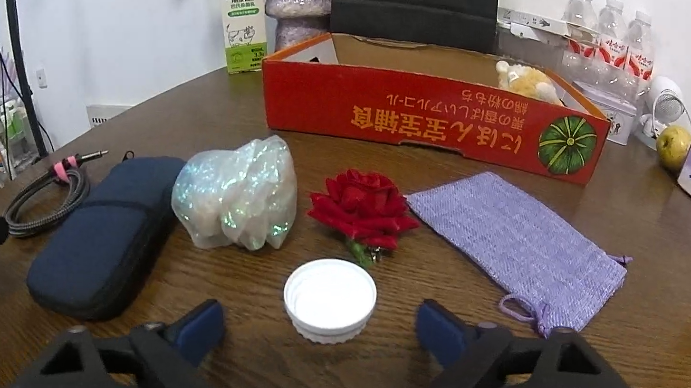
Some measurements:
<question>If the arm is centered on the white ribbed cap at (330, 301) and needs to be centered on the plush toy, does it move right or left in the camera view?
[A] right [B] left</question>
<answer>[A]</answer>
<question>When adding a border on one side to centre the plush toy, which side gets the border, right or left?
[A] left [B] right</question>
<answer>[B]</answer>
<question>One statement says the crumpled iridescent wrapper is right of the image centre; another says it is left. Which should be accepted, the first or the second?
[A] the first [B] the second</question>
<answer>[B]</answer>
